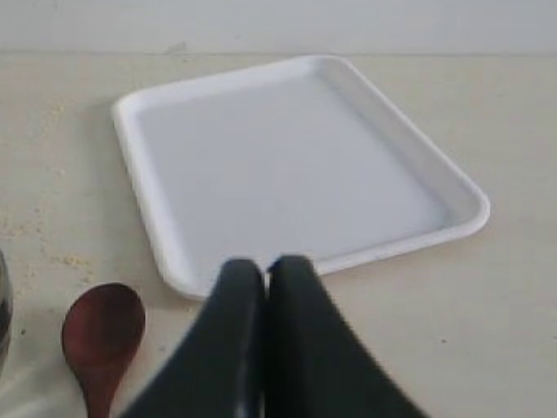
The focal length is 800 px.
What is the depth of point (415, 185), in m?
0.514
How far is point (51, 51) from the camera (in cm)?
74.1
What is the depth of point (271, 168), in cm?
54.0
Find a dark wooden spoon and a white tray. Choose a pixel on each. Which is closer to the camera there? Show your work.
Dark wooden spoon: pixel (102, 330), depth: about 40.3 cm
White tray: pixel (265, 162), depth: about 54.9 cm
Depths: 40.3 < 54.9
Answer: dark wooden spoon
